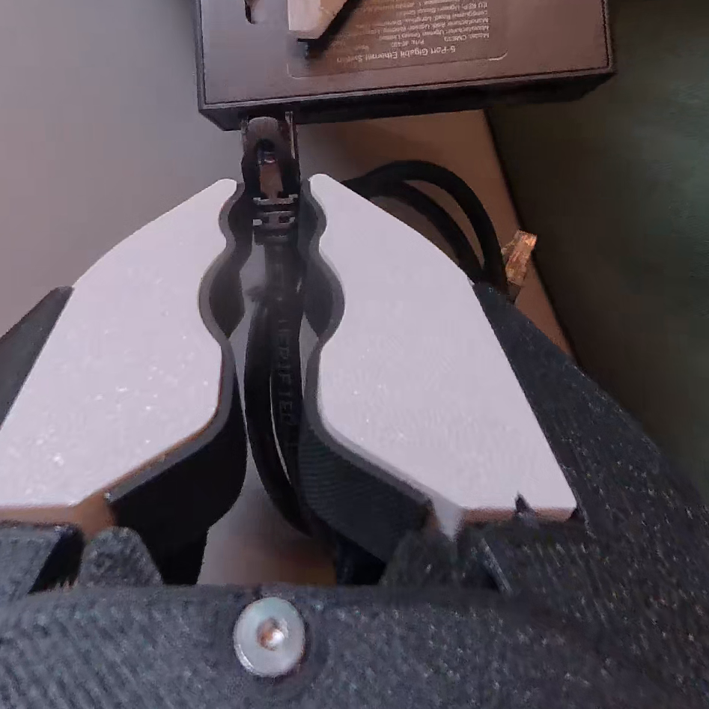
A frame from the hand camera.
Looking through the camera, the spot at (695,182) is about 23 cm away.
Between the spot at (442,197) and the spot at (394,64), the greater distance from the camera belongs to the spot at (442,197).
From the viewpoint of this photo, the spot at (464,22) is 12 cm away.
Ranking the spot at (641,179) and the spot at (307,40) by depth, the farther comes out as the spot at (641,179).
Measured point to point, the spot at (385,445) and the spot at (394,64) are 8 cm apart.
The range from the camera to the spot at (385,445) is 8 cm.
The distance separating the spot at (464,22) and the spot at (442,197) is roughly 12 cm.
